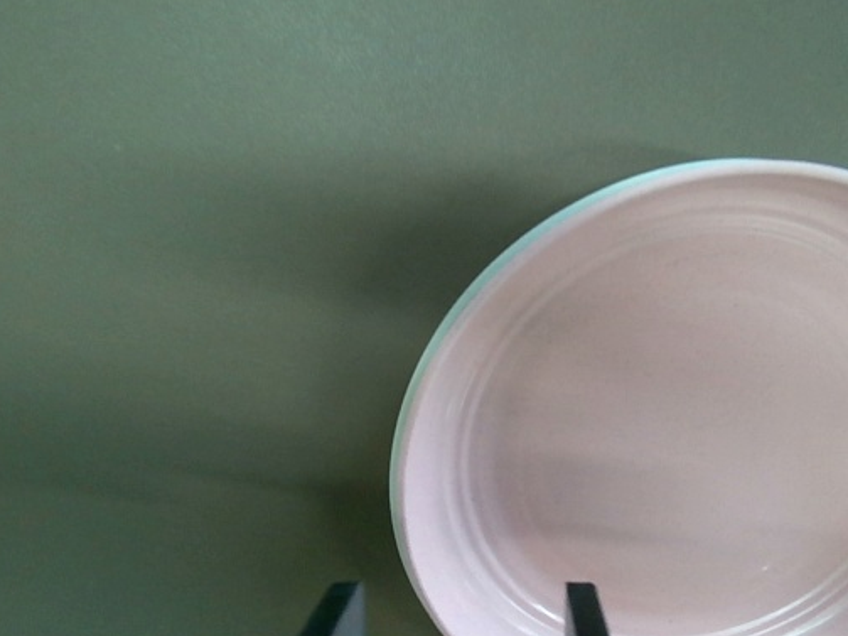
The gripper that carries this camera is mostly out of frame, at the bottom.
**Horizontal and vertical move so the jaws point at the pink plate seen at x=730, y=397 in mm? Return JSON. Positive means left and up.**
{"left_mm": -89, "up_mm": 47}

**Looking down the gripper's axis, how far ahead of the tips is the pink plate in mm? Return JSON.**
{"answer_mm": 65}

